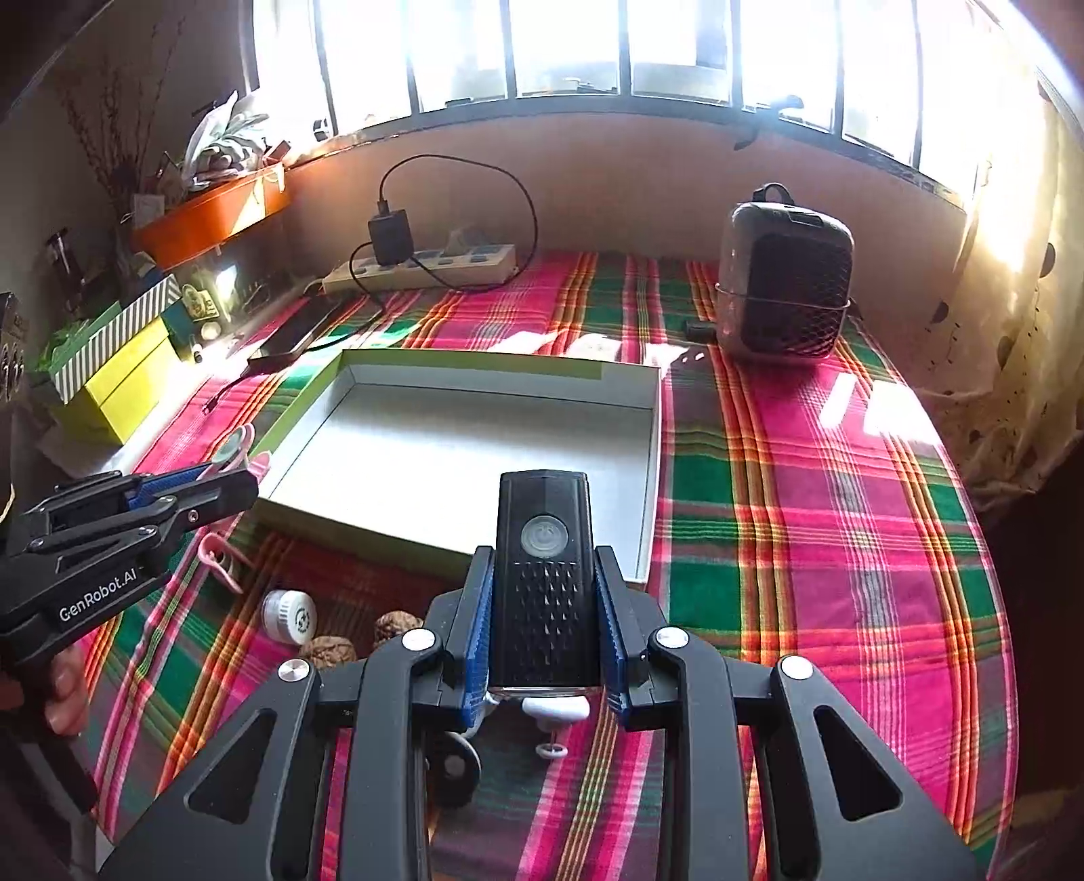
right or left: where does the grey heater have to go to get to the power strip?
A) right B) left
Answer:
B)
in the frame, does the white cap seen at (x=290, y=615) sit left or right of the round power button?
A) left B) right
Answer:
A)
I need the black disc at the white cap seen at (x=290, y=615). Do I move it left or right in the picture?
A) left B) right
Answer:
A)
depth check: moving the round power button to the grey heater, does it go closer to the camera or farther from it?
A) farther B) closer
Answer:
A)
Measured from the black disc, is the white cap seen at (x=290, y=615) up or down in the camera frame?
A) down B) up
Answer:
B)
